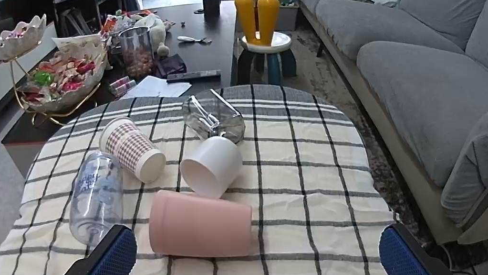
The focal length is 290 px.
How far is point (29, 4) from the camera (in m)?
1.700
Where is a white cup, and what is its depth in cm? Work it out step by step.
Location: (212, 166)
Endpoints: (193, 150), (232, 183)
Size in the image = √((232 - 193)² + (183 - 150)²) = 51 px
True size ≈ 6.5 cm
Distance = focal length · true size / size in the image = 290 · 6.5 / 51 = 37.0 cm
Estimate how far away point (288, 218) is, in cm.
36.5
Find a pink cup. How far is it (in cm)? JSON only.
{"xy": [201, 224], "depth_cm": 29.1}
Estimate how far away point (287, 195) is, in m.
0.394
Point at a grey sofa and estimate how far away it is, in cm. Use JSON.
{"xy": [468, 63], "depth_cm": 97.7}
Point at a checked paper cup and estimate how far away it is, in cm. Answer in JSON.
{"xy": [132, 143], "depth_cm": 39.2}
